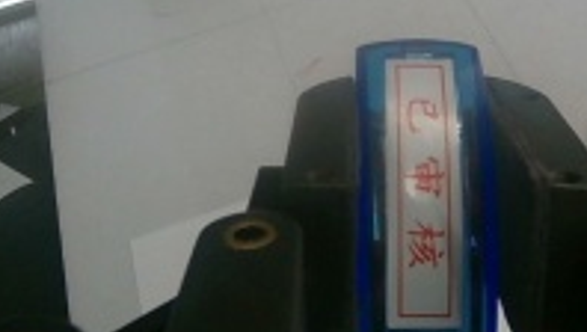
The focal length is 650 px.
(1) What's the depth of the blue stamp at (425, 200) in this frame (inches)? Round it. Reply in plain English.
Solution: About 3 inches from the camera.
(2) I'm wondering how far the blue stamp at (425, 200) is from the spot at (185, 72). [inches] Round it. Reply in plain English.
Solution: That's roughly 9 inches.
(3) Please determine whether the spot at (541, 286) is closer to the camera than the spot at (277, 69). Answer yes or no.
Solution: yes
(4) ok so the spot at (472, 223) and the spot at (342, 13), which one is further away from the camera in this shot
Reply in plain English.
Solution: The spot at (342, 13) is deeper.
